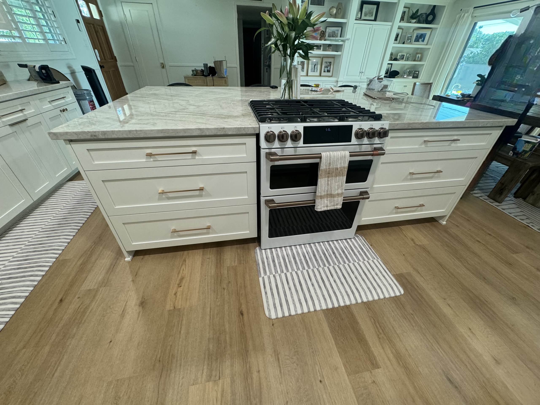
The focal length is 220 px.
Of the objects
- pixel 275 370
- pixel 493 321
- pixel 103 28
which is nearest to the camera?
pixel 275 370

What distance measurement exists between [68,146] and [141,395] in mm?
1163

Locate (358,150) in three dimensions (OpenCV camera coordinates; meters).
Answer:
(0.52, -0.30, 1.27)

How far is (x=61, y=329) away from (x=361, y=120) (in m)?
1.95

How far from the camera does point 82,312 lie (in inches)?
48.0

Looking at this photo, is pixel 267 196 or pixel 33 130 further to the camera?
pixel 33 130

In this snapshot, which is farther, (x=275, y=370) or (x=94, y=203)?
(x=94, y=203)

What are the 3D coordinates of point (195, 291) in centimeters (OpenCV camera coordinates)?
(-46, 55, 135)

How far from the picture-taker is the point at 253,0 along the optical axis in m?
4.67

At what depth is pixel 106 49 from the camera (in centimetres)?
451

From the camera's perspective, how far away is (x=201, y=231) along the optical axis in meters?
1.48

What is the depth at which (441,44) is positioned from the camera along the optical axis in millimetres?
4270

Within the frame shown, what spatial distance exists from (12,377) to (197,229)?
3.33ft

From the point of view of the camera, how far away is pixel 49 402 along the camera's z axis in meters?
0.89

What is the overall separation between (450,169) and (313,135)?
1166 mm

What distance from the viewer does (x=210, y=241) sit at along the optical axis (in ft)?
4.98

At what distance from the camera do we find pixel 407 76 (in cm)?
466

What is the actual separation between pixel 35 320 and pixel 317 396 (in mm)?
1513

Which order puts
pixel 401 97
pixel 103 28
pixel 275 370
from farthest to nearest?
1. pixel 103 28
2. pixel 401 97
3. pixel 275 370

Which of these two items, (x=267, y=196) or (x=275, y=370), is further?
(x=267, y=196)

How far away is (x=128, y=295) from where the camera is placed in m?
1.31

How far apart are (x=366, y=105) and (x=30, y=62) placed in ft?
12.7

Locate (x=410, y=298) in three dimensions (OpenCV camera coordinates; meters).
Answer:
(0.86, 0.59, 1.33)
